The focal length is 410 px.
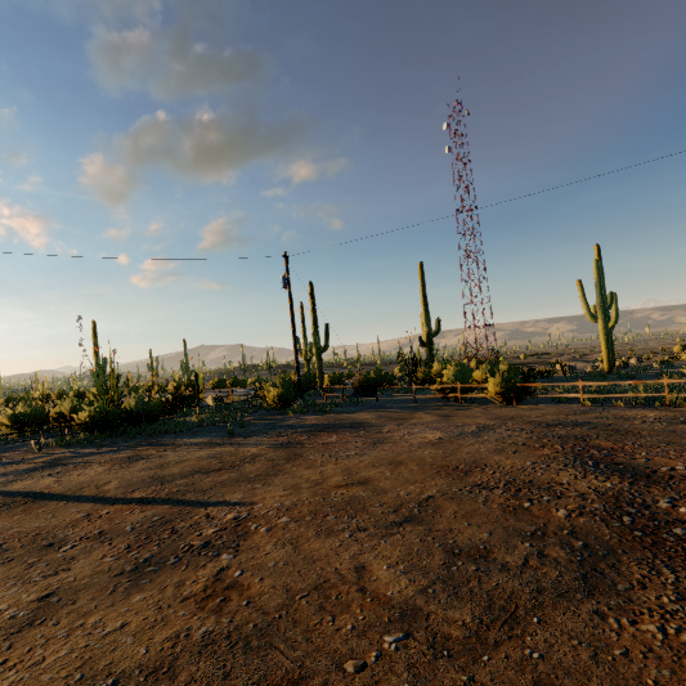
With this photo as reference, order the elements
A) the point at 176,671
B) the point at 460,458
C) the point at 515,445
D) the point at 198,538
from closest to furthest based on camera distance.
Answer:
the point at 176,671 < the point at 198,538 < the point at 460,458 < the point at 515,445

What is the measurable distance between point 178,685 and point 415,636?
1618 millimetres

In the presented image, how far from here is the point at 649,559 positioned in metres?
3.56

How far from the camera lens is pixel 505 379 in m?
16.8

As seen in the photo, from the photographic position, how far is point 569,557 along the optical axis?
12.1 ft

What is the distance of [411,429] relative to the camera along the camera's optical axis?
12098 mm

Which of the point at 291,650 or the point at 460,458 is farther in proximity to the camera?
the point at 460,458

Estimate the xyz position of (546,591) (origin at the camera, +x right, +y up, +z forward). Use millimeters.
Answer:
(1628, -2010, 3212)

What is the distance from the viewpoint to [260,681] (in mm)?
2584

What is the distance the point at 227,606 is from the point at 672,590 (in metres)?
3.58

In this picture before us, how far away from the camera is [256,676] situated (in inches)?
103

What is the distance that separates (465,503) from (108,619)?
4.08 meters

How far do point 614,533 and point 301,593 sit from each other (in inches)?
125

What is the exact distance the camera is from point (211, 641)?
118 inches

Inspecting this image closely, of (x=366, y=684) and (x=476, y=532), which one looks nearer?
(x=366, y=684)

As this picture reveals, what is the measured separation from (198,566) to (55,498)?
533 cm

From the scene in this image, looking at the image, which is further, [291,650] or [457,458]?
[457,458]

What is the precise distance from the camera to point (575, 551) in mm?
3800

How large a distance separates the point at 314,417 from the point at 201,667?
47.1 feet

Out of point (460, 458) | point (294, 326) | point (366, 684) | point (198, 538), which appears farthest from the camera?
point (294, 326)

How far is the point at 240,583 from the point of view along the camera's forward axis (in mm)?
3898

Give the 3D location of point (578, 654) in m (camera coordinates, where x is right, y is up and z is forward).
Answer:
(1.49, -1.99, 2.53)

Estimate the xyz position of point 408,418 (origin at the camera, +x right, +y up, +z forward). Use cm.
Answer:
(241, -289, 1501)
